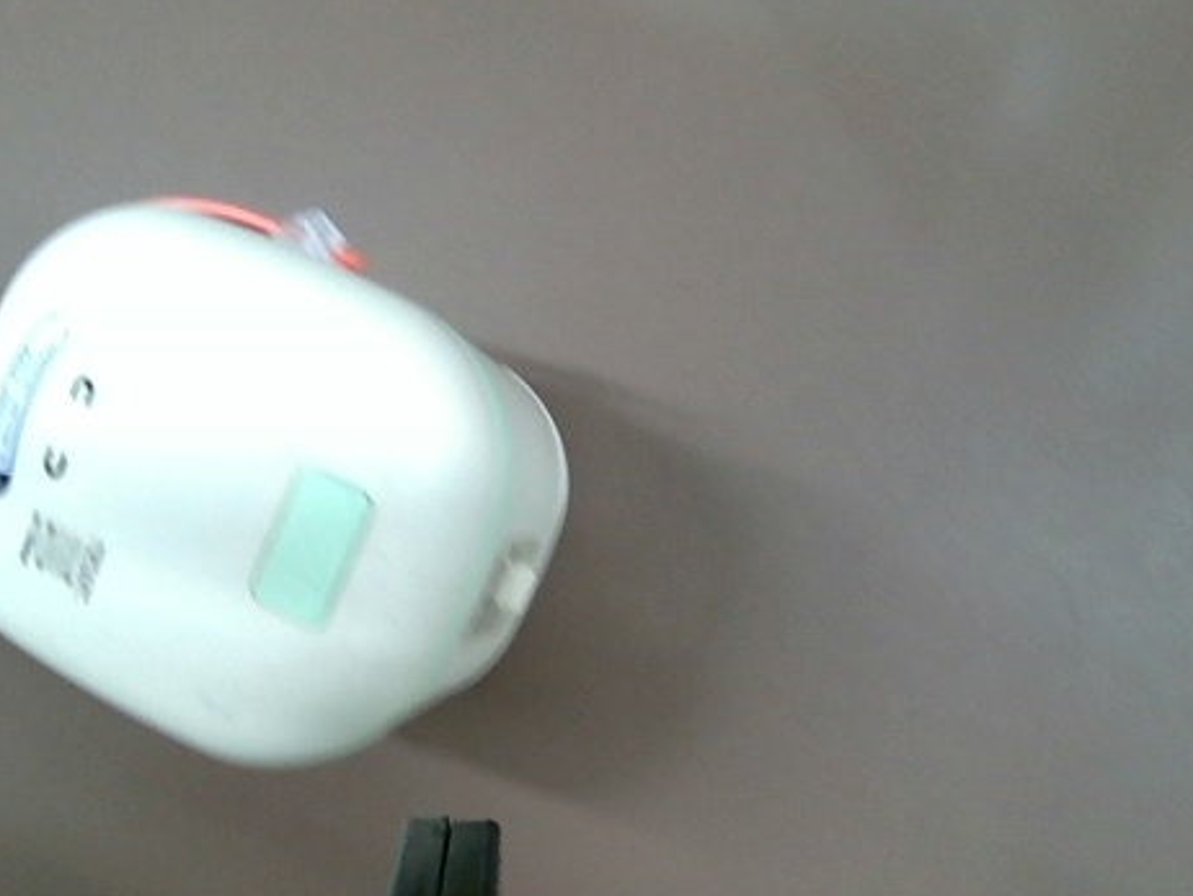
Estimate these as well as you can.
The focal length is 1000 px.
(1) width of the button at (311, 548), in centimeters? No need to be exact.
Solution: 3
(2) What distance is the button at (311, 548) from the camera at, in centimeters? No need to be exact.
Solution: 30
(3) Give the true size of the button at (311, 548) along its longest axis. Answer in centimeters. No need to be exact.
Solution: 5
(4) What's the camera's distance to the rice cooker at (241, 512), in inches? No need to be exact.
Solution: 12
